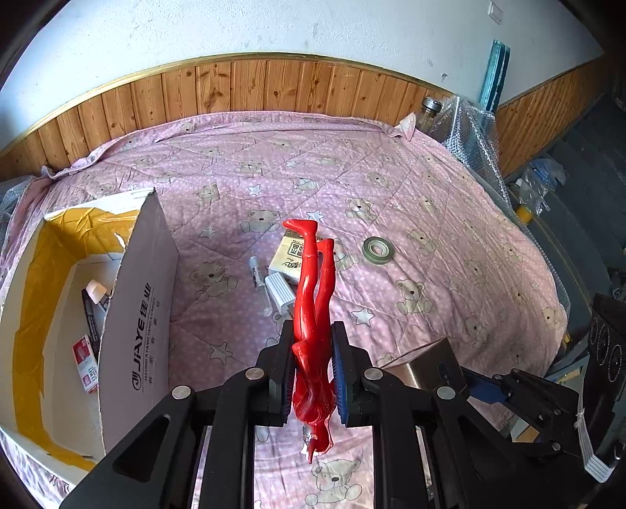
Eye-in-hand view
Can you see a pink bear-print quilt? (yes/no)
Yes
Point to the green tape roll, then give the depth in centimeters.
(378, 248), 37 cm
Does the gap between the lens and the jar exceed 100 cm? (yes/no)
No
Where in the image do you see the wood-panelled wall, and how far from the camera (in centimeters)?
(274, 86), 51 cm
